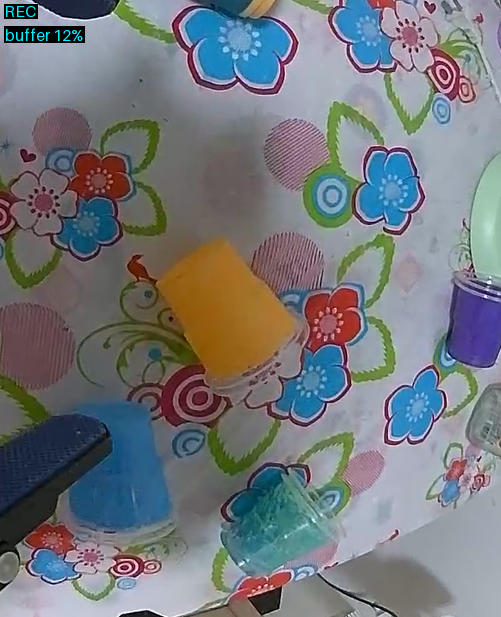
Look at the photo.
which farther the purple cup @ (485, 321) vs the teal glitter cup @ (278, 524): purple cup
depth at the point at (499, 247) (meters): 0.461
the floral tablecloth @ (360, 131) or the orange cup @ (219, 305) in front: orange cup
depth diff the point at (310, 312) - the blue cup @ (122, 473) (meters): 0.108
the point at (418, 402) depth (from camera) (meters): 0.469
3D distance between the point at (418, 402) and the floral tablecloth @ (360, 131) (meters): 0.277
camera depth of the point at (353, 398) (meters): 0.426
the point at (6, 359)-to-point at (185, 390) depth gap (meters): 0.063
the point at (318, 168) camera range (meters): 0.360
